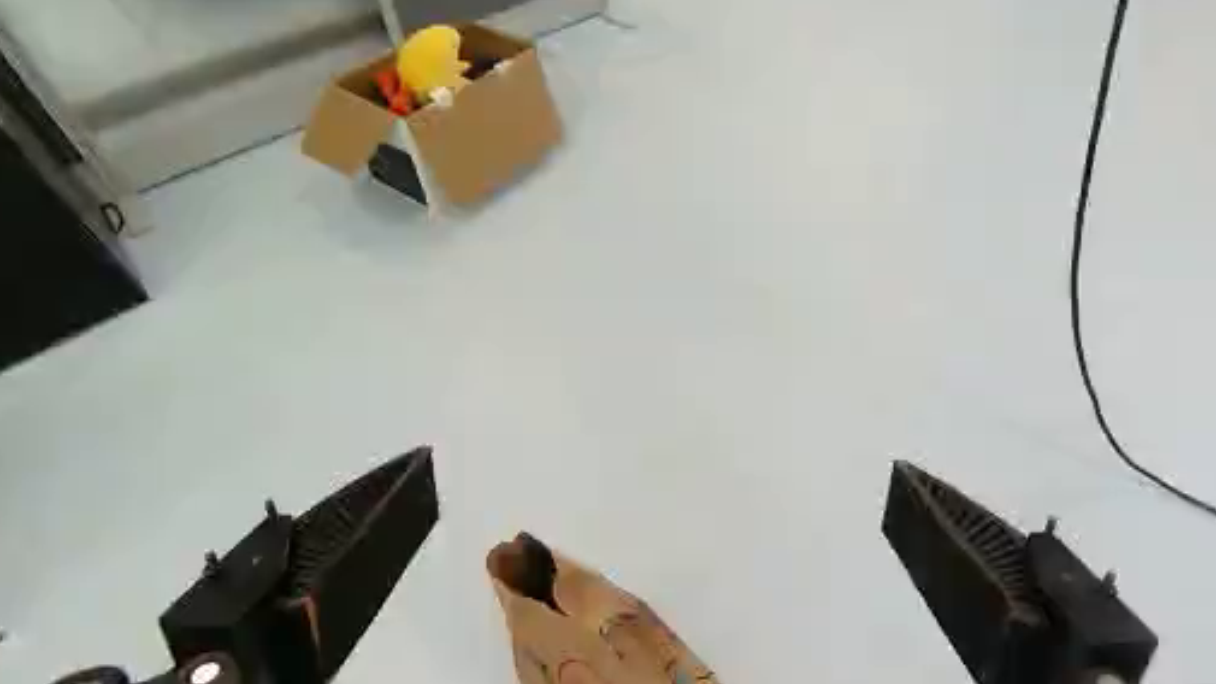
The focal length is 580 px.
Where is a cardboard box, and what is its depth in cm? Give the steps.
Location: (441, 155)
Edge pixels: (333, 168), (545, 83)
Span in pixels = sqrt((545 - 333)^2 + (168 - 83)^2) = 228 px
Actual span: about 61.1 cm
Depth = focal length * actual span / span in pixels = 580 * 61.1 / 228 = 155.4 cm
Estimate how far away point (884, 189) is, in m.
1.704
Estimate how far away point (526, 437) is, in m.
1.176
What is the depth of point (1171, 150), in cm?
182.7
